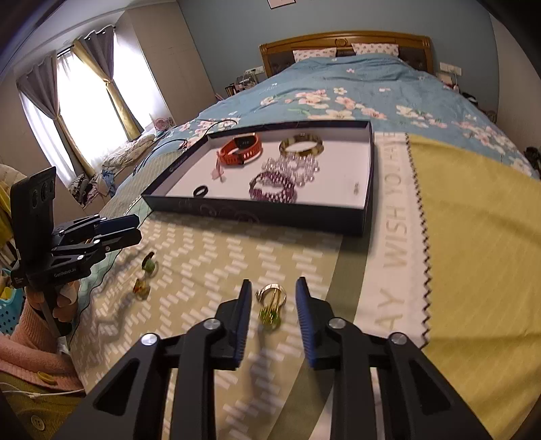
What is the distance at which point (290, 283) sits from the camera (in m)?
0.15

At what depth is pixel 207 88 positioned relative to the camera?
2.27 metres

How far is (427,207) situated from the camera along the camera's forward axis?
0.507 ft

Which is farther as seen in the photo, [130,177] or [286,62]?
[286,62]

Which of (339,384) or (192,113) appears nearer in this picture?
(339,384)

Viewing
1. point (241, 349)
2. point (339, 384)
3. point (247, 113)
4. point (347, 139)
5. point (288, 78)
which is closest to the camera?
point (339, 384)

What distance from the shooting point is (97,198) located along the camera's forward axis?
146.3 centimetres

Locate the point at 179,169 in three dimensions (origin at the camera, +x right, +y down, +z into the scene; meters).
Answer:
(-0.158, -0.111, 0.321)

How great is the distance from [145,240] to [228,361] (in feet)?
0.77

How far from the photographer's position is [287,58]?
5.205 feet

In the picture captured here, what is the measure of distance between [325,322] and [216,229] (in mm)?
159

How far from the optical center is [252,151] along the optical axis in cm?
28.2

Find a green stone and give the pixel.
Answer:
(271, 305)

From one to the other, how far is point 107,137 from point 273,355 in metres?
2.77

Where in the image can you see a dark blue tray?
[257, 212]

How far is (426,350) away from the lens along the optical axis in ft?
0.28

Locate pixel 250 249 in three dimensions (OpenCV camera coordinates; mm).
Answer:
(-19, 13, 181)

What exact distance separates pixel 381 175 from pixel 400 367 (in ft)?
0.66

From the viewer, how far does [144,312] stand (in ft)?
0.53
